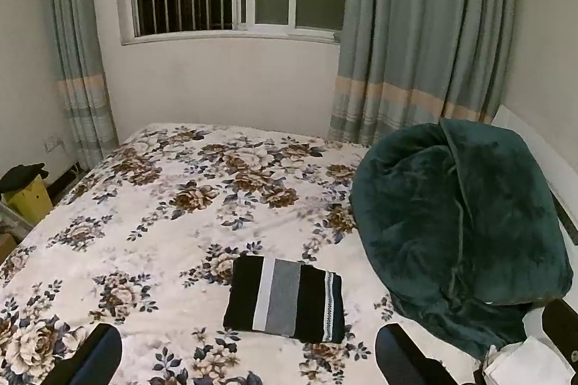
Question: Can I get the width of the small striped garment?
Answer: 302mm.

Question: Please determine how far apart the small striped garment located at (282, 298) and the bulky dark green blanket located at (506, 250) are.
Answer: 634mm.

